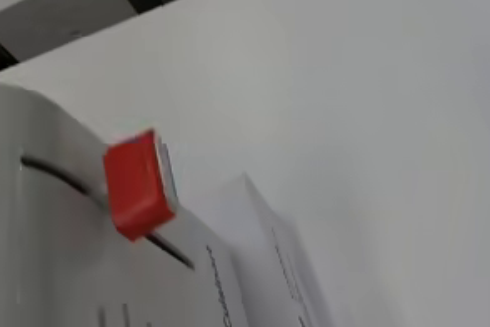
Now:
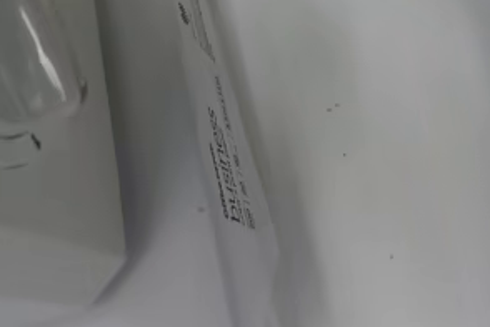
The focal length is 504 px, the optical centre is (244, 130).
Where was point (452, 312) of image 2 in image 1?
out of view
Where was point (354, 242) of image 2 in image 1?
out of view
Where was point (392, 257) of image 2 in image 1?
out of view
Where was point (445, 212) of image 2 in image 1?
out of view
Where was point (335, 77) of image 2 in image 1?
out of view
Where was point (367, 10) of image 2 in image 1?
[423, 295]
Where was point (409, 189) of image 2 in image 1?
out of view
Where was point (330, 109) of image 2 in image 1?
out of view
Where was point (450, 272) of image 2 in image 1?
out of view
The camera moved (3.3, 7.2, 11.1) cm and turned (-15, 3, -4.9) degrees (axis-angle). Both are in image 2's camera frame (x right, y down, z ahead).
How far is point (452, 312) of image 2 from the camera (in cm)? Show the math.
Same point in image 1: out of view, so can't triangulate
Estimated depth ≈ 16.1 cm
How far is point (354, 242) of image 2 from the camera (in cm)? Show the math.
Same point in image 1: out of view, so can't triangulate
Estimated depth ≈ 17.7 cm
